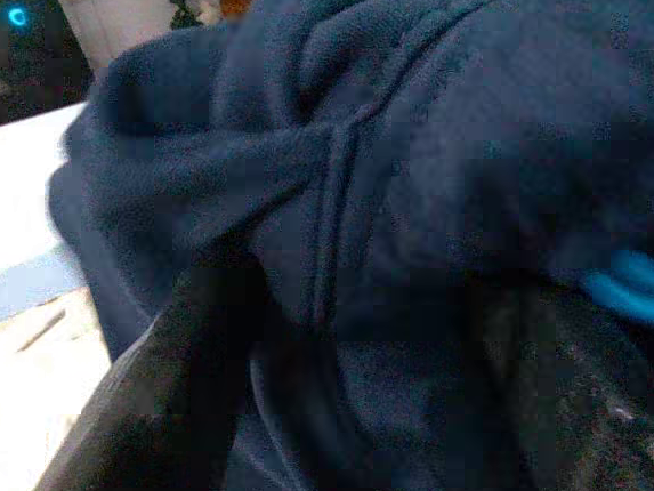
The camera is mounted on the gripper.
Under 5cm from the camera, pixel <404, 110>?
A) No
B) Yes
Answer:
A)
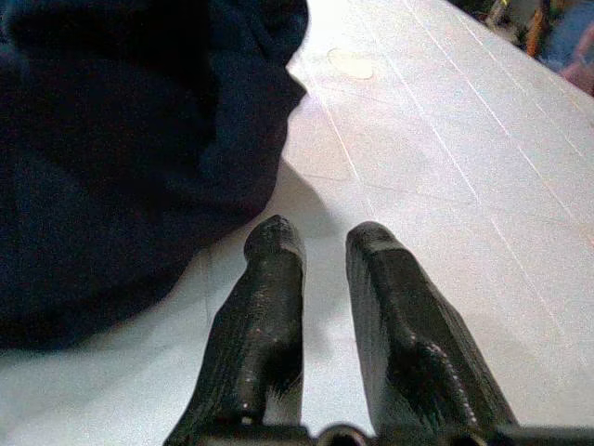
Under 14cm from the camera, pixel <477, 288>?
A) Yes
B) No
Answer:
B)
